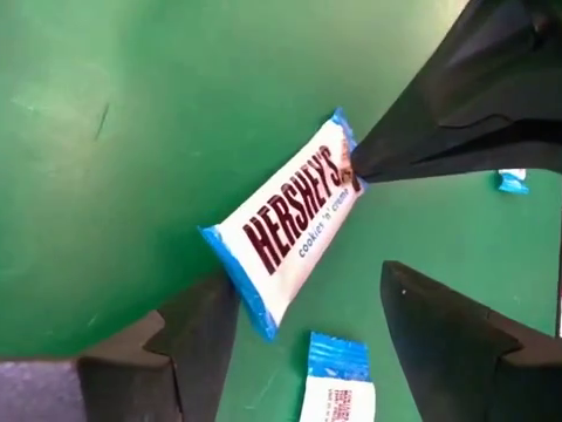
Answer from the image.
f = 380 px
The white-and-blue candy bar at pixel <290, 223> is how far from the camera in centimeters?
10.9

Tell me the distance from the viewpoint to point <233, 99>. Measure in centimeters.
11.0

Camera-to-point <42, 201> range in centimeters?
7.8

